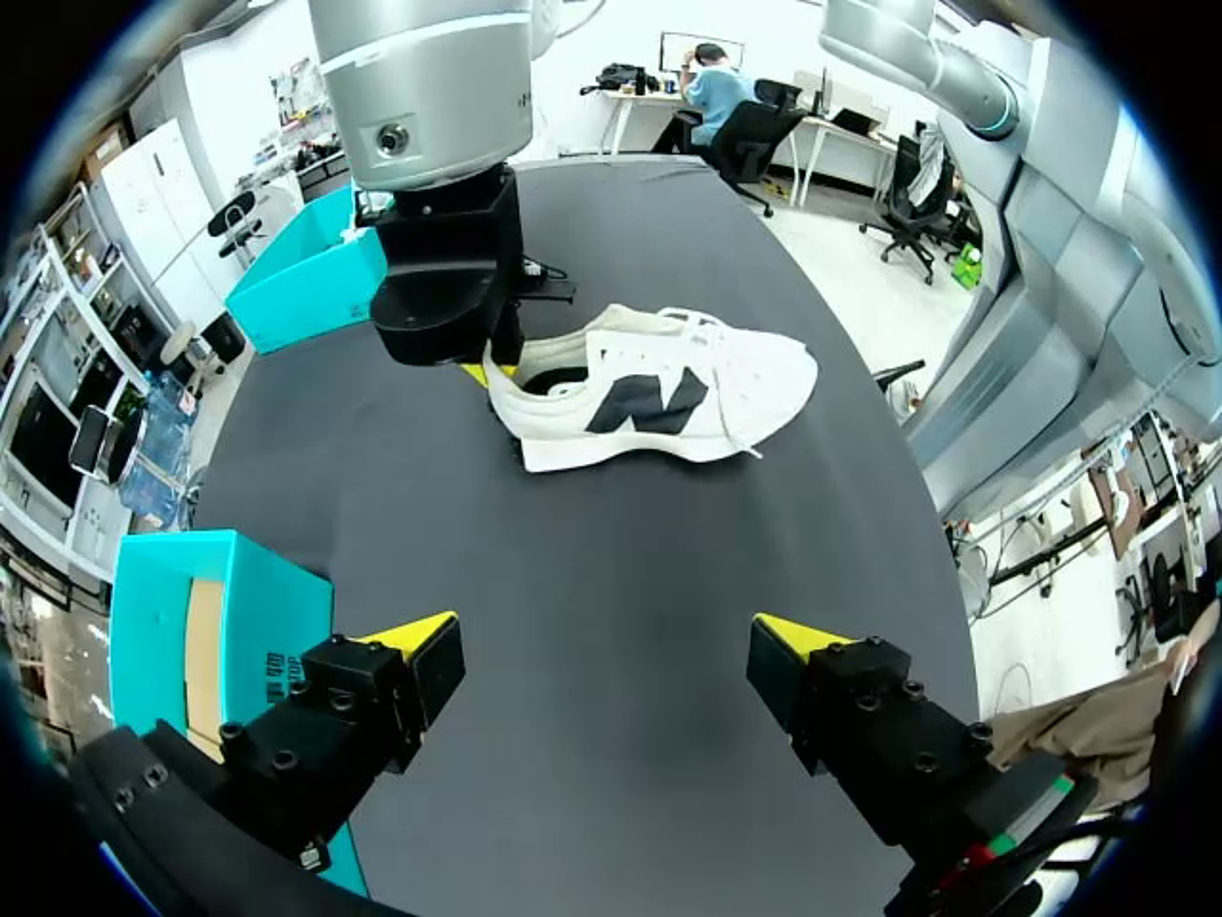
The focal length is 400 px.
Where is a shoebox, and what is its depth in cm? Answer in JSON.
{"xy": [312, 285], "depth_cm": 42.6}
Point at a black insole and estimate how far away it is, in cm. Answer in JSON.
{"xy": [554, 373], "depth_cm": 36.3}
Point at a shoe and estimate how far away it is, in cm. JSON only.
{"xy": [690, 386], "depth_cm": 31.0}
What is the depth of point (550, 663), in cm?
29.6
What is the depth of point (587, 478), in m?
0.378
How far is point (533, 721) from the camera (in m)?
0.272
